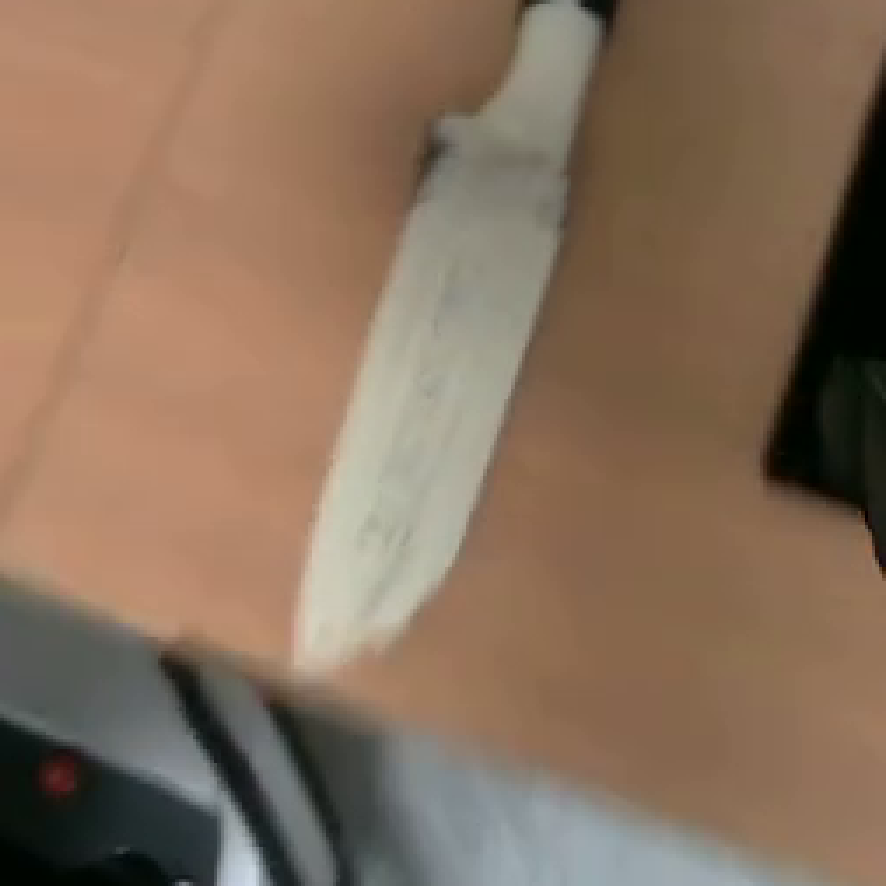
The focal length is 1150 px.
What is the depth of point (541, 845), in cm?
100.5
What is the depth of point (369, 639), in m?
0.300
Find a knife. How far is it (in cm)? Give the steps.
Pixel: (474, 306)
Edges: (410, 213), (556, 260)
Size in pixels = sqrt((556 - 410)^2 + (260 - 213)^2) = 153 px
Actual size: about 4.3 cm
Distance = focal length * actual size / size in pixels = 1150 * 4.3 / 153 = 32.3 cm
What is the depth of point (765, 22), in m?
0.327
